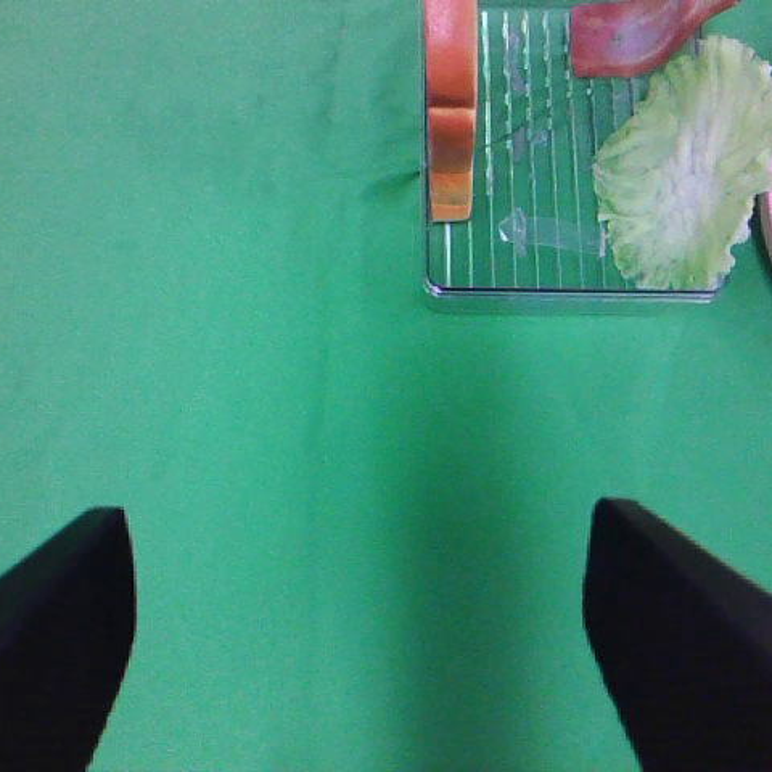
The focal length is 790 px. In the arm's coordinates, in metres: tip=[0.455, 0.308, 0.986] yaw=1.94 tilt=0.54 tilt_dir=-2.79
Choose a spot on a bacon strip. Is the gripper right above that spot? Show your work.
Bacon strip: pixel (634, 36)
Spot straight below the gripper: (338, 514)
Offset right in the image ≈ 0.154 m
Offset up in the image ≈ 0.253 m
Image right, in the arm's axes = (cos(yaw), sin(yaw)) = (cos(1.94), sin(1.94)) = (-0.361, 0.933)
Image up, in the arm's axes = (-sin(yaw), cos(yaw)) = (-0.933, -0.361)
Move = offset right × image right + offset up × image up = 0.154 × (-0.361, 0.933) + 0.253 × (-0.933, -0.361) = (-0.292, 0.052) m
Target = tip + move = (0.455, 0.308) + (-0.292, 0.052) = (0.163, 0.360) m
Length of the move = √((-0.292)² + 0.052²) = 0.297 m
Lined up (within 0.02 m)? 0.297 ≥ 0.02, so no
